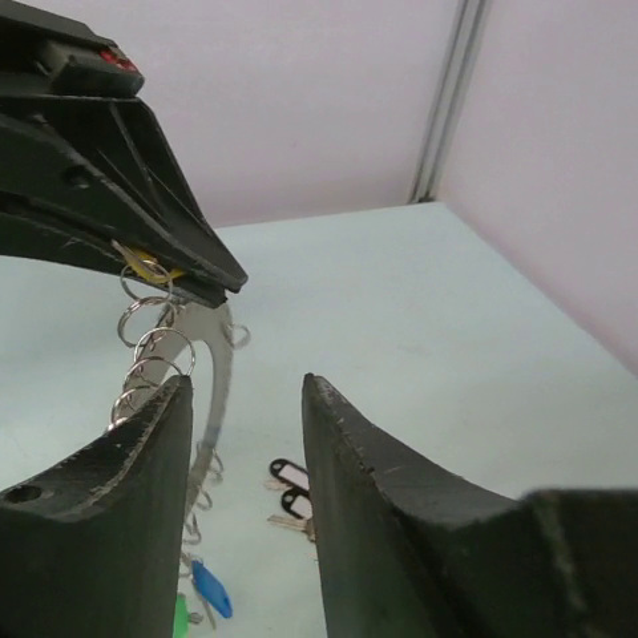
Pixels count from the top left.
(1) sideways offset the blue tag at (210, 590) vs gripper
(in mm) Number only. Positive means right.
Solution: -27
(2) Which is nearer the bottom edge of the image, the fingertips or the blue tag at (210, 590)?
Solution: the blue tag at (210, 590)
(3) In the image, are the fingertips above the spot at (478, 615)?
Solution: yes
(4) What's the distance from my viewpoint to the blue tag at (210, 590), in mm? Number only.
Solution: 407
